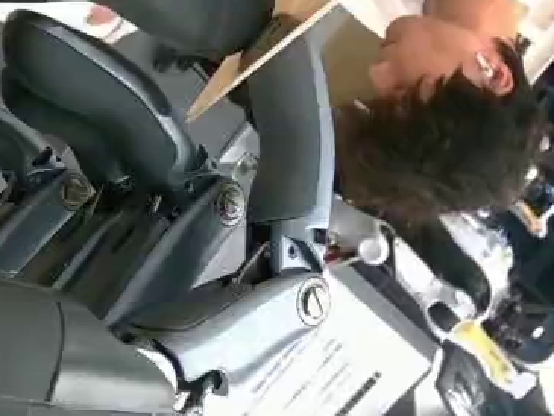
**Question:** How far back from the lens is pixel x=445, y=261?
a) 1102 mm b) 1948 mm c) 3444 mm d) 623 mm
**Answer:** b) 1948 mm

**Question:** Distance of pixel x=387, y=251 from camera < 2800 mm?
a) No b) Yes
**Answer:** b) Yes

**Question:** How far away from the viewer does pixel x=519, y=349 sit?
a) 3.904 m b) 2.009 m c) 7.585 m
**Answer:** b) 2.009 m

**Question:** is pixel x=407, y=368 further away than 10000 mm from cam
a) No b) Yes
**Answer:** a) No

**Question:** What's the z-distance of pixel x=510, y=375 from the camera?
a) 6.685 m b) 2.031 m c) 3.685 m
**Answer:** b) 2.031 m

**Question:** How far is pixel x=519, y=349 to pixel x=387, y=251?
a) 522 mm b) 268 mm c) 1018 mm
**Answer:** a) 522 mm

